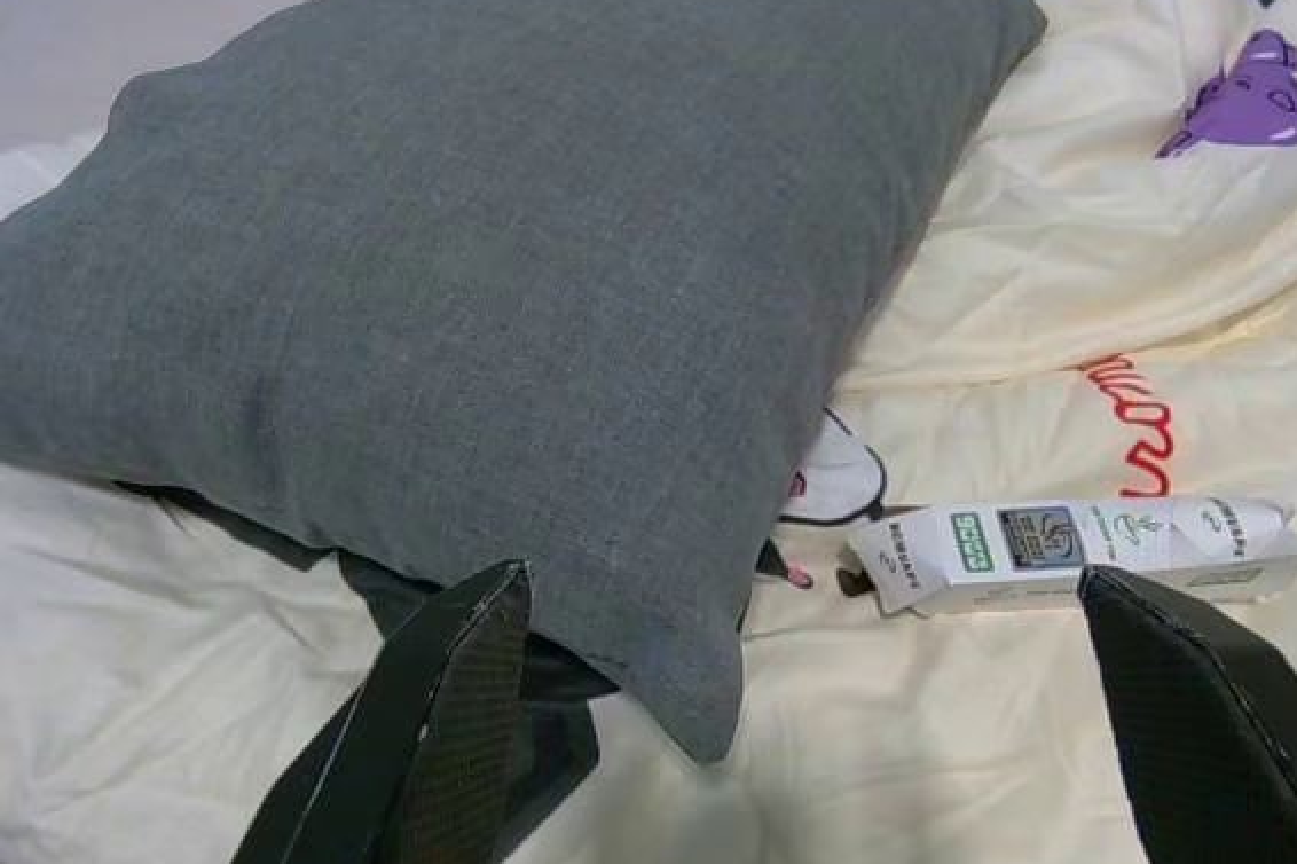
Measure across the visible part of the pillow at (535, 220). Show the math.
Physical span ≈ 24.0 cm
Endpoints: (182, 67), (844, 354)
Apparent span = √((844 − 182)² + (354 − 67)²) = 722 px
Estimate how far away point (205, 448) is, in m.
0.254
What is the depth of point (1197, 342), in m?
0.414
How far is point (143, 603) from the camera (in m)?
0.290
